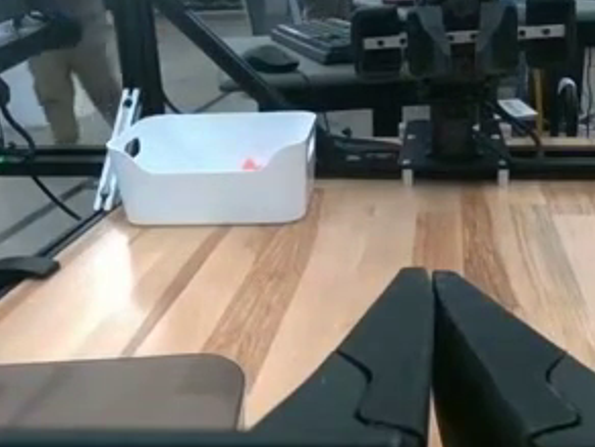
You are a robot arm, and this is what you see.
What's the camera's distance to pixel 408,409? I'd say 6.3 cm.
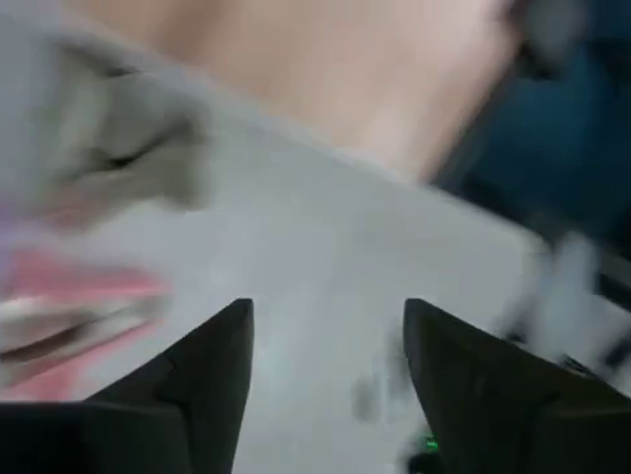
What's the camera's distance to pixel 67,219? I'd say 13.2 cm.
